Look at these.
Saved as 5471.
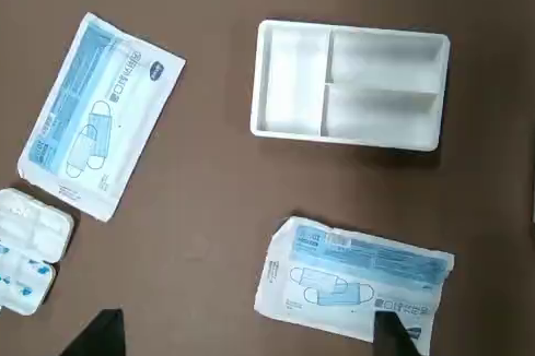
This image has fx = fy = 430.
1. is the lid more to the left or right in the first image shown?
left
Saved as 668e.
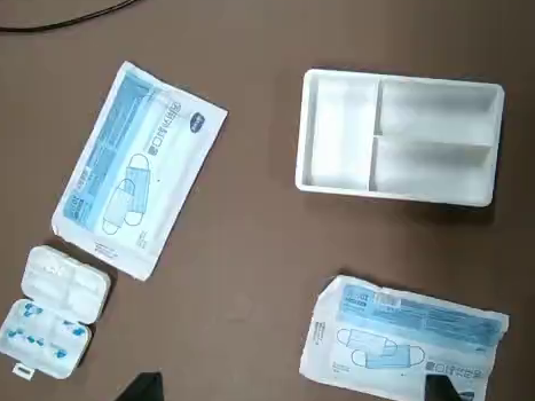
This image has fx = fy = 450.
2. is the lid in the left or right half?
left
